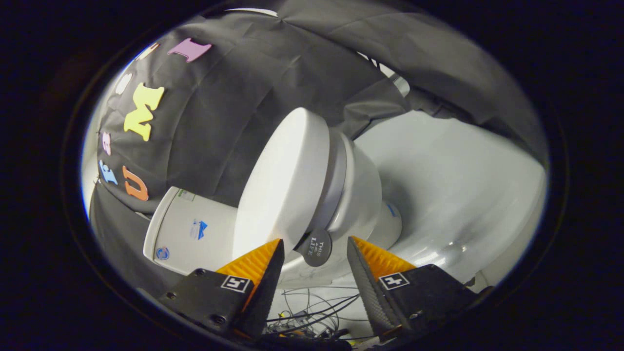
Which has the larger distance to the camera, point (355, 89) or point (430, 209)?
Point (355, 89).

what is distance of point (310, 96) to the camera
(Unit: cm)
78.6 centimeters from the camera.

distance from camera to point (191, 163), in cm?
I'd estimate 78.4 centimeters.

Let me know the depth of point (227, 199). (Unit: cm)
Point (227, 199) sits about 108.8 centimeters away.

